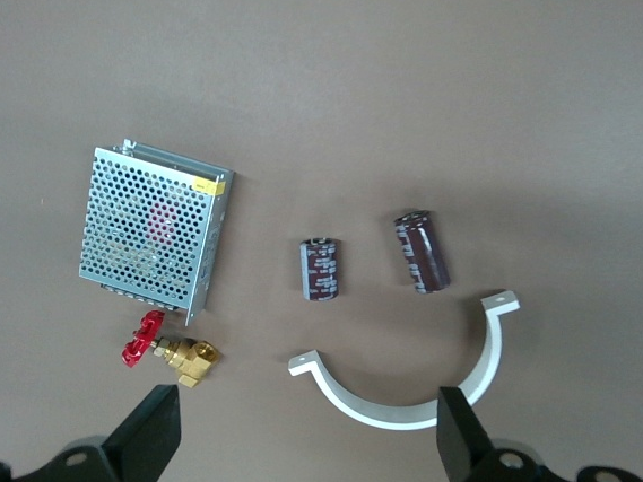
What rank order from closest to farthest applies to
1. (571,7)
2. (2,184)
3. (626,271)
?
(571,7)
(626,271)
(2,184)

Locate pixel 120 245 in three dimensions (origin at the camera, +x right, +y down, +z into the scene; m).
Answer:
(-0.163, 0.004, 0.360)

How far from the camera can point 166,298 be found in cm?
36.0

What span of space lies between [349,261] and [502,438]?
0.713 feet

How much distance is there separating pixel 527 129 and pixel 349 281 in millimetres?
187

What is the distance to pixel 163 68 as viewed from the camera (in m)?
0.355

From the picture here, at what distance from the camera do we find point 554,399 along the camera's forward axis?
0.377 meters

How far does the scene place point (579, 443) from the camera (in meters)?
0.384

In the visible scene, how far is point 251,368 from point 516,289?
246 millimetres

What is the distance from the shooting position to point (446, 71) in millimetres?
330

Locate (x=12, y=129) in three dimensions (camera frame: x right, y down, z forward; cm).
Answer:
(-26.4, -9.6, 38.2)

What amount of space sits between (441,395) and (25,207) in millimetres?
405

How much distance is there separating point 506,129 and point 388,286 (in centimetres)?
15.7

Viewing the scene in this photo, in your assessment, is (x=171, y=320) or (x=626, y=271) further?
(x=171, y=320)

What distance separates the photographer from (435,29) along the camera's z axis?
0.324 m

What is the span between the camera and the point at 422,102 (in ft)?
1.105

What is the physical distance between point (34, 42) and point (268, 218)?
0.777ft

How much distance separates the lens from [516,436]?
38.9 centimetres

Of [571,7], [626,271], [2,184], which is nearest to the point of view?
[571,7]

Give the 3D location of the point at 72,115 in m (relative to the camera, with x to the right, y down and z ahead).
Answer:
(-0.209, -0.105, 0.373)

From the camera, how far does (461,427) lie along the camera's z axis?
0.394ft

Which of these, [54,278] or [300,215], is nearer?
[300,215]

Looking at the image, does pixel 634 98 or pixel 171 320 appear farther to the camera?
pixel 171 320
